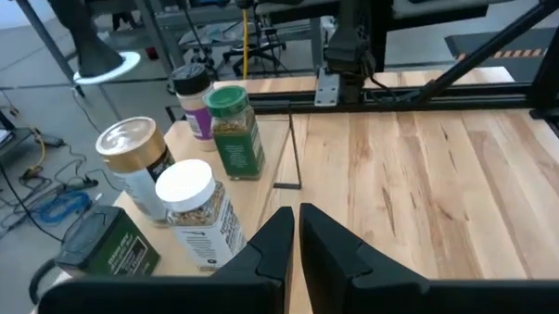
**What's the horizontal offset of the green-lidded jar @ <235, 128> from the tool tip in this view?
A) left 0.047 m B) right 0.047 m**
A

**is the green lid @ <226, 100> more right than the gripper fingers
A) No B) Yes**
A

**Which of the tan cylinder @ <132, 147> and the white-lidded jar @ <204, 221> is closer to the fingertips of the robot arm?
A) the white-lidded jar B) the tan cylinder**
A

**How deep is the green-lidded jar @ <235, 128> relative to the fingertips, in the gripper's pointing direction?
A) 0.051 m B) 0.215 m C) 0.105 m**
B

